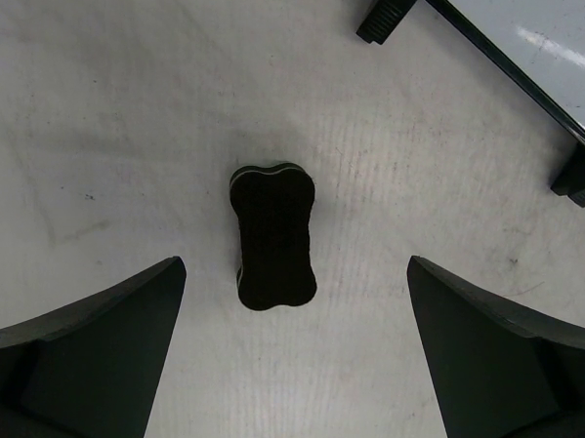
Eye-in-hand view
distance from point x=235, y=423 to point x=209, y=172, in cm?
15.1 cm.
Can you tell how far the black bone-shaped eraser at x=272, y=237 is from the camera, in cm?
18.3 cm.
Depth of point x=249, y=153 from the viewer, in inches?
7.5 in.
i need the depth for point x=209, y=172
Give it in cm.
18.8 cm.
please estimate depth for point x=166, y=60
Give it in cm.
17.3 cm.
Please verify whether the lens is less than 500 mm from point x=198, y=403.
Yep.
